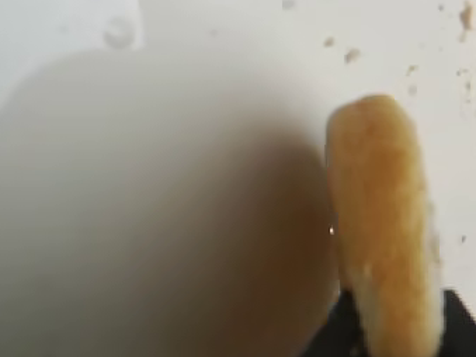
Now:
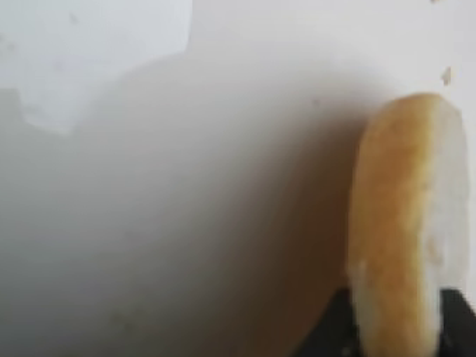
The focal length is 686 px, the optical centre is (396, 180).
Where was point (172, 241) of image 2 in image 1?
[86, 291]
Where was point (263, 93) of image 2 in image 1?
[178, 150]
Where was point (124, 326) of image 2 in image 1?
out of view
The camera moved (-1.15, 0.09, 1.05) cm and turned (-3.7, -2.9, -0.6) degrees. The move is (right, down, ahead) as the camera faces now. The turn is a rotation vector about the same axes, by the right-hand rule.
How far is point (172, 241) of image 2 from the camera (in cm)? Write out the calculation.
In image 1: (86, 291)
Lens distortion: small
Corrected for the turn = (86, 291) rotated by (3.7, 2.9, 0.6) degrees = (128, 241)
Shift in x = 128 − 172 = -44 px
Pixels from centre = 128 − 396 = -268 px
Depth = (focal length × move right − pixels from centre × move ahead) / shift = (686 × (-1.15) − (-268) × 1.05) / (-44) = (-788.9 − (-281.4)) / (-44) = -507.5 / (-44) = 11.5 cm
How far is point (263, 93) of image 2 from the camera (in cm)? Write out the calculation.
In image 1: (178, 150)
Lens distortion: small
Corrected for the turn = (178, 150) rotated by (3.7, 2.9, 0.6) degrees = (215, 104)
Shift in x = 215 − 263 = -48 px
Pixels from centre = 215 − 396 = -181 px
Depth = (focal length × move right − pixels from centre × move ahead) / shift = (686 × (-1.15) − (-181) × 1.05) / (-48) = (-788.9 − (-190.05)) / (-48) = -598.85 / (-48) = 12.5 cm
